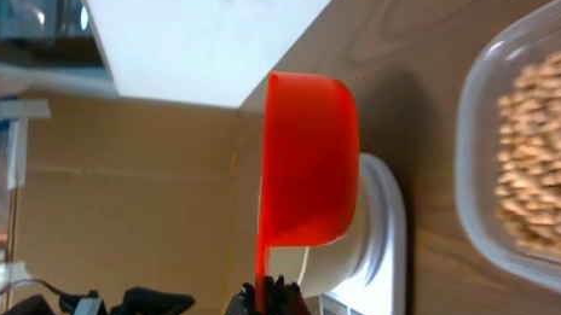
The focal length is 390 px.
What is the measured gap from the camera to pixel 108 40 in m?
0.750

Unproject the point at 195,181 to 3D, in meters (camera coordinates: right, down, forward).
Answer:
(-0.256, 0.073, 1.161)

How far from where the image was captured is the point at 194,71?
0.894 metres

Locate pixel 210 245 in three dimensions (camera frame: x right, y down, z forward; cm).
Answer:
(-20.9, 26.5, 115.5)

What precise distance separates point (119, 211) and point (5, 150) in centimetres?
35.2

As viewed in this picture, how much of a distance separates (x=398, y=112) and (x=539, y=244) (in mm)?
231

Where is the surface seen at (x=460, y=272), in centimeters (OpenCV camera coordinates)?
(13.5, 8.7, 29.9)

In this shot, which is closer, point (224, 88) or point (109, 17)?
point (109, 17)

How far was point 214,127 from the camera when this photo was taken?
1.190 metres

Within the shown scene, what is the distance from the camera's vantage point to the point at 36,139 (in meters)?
1.060

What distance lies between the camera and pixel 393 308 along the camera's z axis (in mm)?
340

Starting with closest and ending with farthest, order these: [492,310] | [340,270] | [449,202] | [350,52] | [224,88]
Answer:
[492,310]
[449,202]
[340,270]
[350,52]
[224,88]

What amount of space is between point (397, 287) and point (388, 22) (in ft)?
0.881

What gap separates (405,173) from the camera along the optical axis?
37.4cm

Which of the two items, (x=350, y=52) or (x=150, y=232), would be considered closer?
(x=350, y=52)

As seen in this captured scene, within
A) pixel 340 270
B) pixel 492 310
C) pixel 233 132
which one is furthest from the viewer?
pixel 233 132

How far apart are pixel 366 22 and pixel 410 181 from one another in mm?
206

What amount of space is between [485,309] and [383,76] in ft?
0.802

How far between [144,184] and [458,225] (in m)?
0.976

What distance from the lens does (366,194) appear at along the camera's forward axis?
1.182 ft

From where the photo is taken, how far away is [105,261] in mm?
1068

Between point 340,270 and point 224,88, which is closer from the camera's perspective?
point 340,270

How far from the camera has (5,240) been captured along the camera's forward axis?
3.303ft
